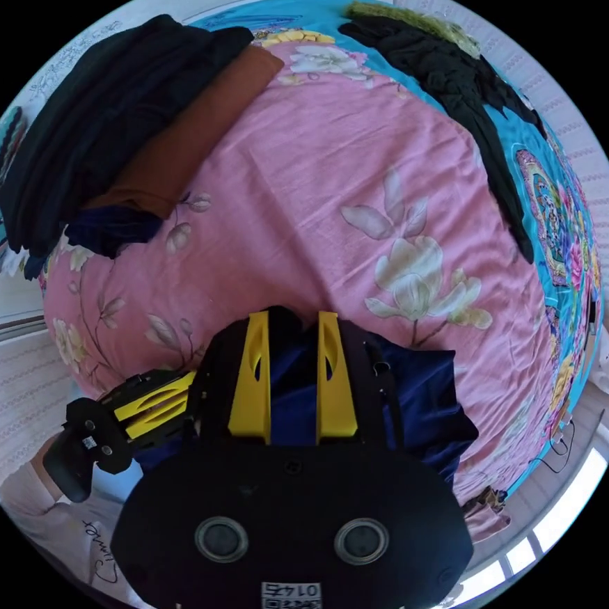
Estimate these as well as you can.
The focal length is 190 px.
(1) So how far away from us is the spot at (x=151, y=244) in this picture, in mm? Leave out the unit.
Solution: 188
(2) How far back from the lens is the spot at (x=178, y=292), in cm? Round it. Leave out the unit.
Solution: 19
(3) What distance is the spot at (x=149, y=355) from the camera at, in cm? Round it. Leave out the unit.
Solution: 20
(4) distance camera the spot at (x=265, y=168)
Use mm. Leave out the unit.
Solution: 171
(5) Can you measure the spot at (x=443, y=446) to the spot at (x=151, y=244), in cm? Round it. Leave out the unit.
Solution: 49
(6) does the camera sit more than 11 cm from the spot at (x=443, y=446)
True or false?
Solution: True
